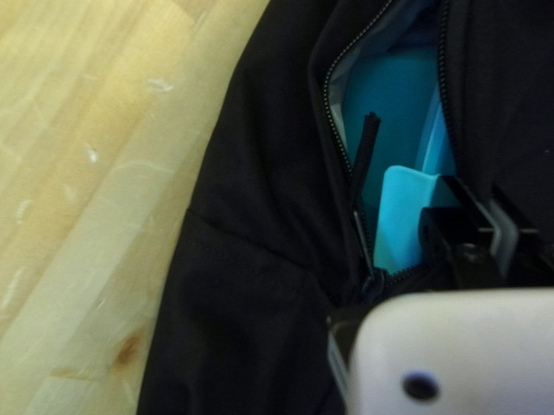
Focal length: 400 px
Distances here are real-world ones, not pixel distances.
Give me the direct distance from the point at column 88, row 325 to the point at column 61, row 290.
2.6 cm.
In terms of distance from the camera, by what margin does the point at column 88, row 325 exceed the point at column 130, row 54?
3.5 cm.
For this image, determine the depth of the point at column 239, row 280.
21.0 cm.
